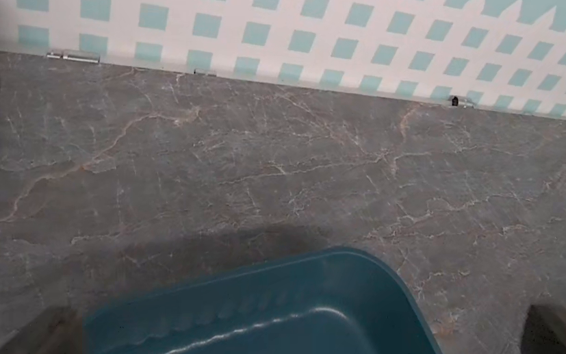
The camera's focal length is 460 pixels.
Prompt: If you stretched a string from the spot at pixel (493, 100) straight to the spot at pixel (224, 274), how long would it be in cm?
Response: Approx. 56.1 cm.

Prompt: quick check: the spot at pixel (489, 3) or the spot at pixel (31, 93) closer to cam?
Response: The spot at pixel (31, 93).

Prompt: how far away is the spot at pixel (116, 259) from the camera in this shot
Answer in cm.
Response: Approx. 37.7 cm.

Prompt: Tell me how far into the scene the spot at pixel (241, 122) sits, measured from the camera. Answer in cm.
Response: Approx. 49.6 cm.

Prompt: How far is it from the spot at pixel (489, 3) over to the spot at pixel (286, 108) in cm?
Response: Approx. 29.8 cm.

